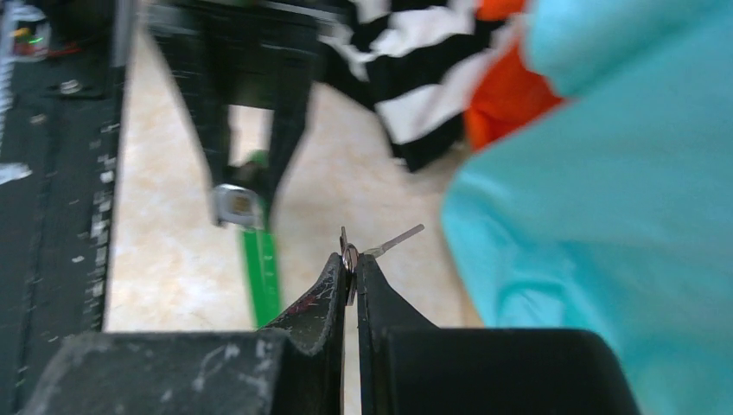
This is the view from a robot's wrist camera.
Between the point at <509, 180> and the point at <512, 306>, the one that lies farther from the camera is the point at <512, 306>.
The 3D distance between the point at <28, 143> and the point at <251, 230> comes to 38 centimeters.
The point at <85, 188> has a depth from the camera of 41 centimeters.
With the point at <251, 230> set to zero depth, the point at <311, 266> sits at 22 centimeters.
The point at <28, 143> appears at a camera distance of 41 centimeters.
The point at <145, 207> appears at a camera distance of 42 centimeters.
